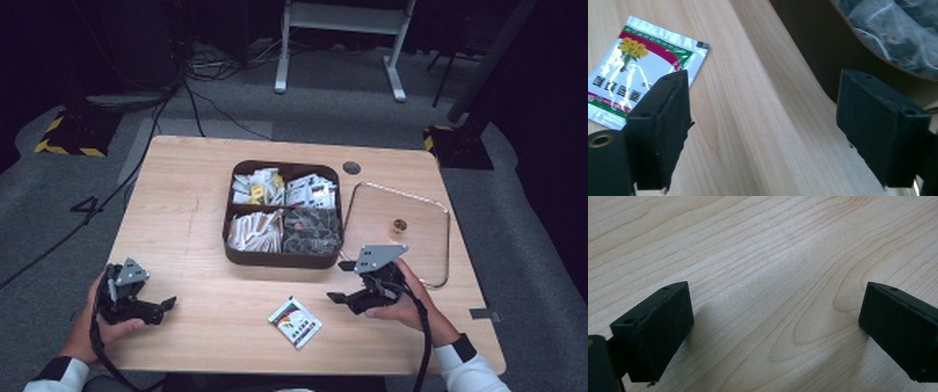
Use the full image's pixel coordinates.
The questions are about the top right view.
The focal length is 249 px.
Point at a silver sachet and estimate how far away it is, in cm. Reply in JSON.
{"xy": [635, 71], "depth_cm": 18.4}
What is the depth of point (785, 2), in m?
0.193
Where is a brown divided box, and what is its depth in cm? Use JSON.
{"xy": [798, 28], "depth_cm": 18.7}
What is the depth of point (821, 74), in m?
0.177
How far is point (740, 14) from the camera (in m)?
0.214
